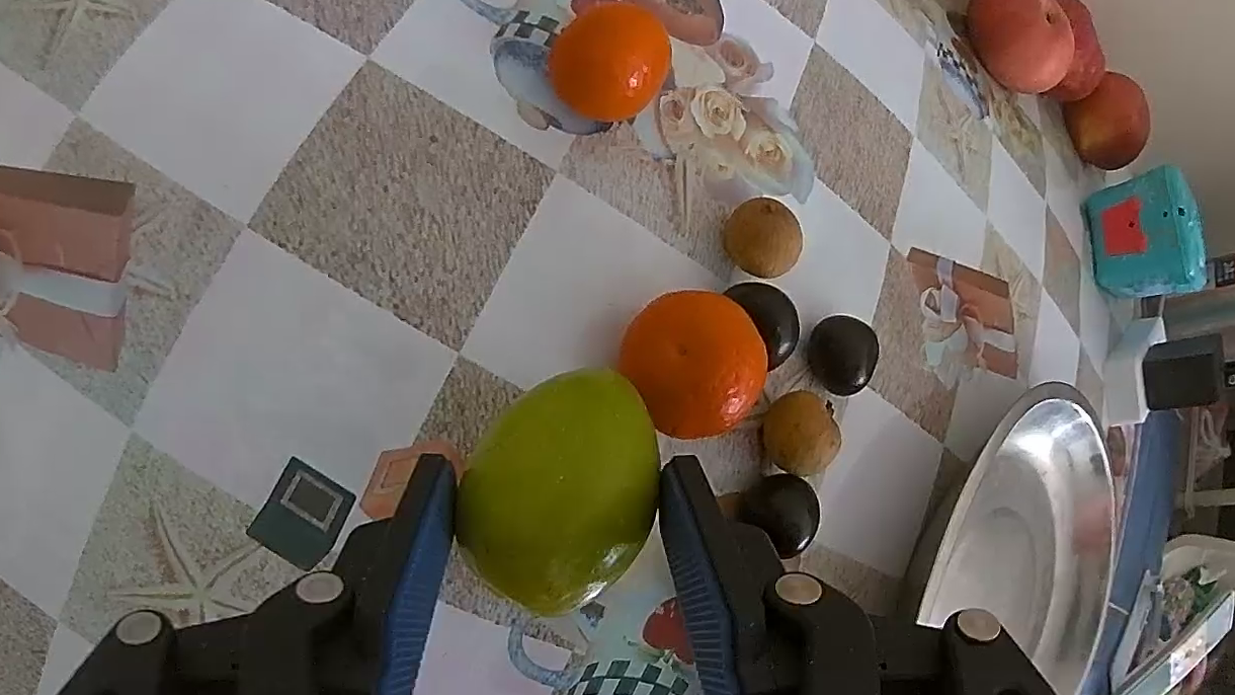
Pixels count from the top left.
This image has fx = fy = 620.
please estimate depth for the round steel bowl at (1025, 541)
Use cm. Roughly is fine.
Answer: Roughly 24 cm.
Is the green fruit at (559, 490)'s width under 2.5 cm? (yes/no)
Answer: No.
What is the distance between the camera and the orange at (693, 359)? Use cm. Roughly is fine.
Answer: Roughly 15 cm.
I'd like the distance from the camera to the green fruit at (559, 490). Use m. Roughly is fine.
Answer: Roughly 0.11 m.
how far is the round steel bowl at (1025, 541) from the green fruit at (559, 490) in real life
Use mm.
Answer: Roughly 301 mm.
